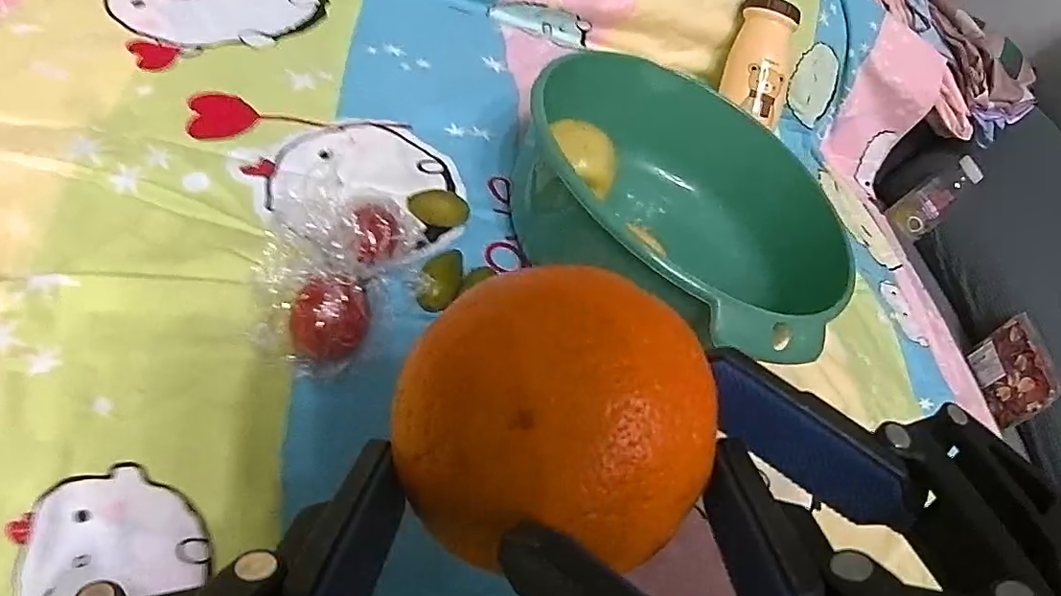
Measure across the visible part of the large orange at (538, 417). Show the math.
True size ≈ 5.9 cm
Edge pixels: (391, 416), (716, 420)
Size in the image = sqrt((716 - 391)^2 + (420 - 416)^2) = 325 px
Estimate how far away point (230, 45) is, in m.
0.292
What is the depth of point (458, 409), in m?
0.095
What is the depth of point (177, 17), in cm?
28.2
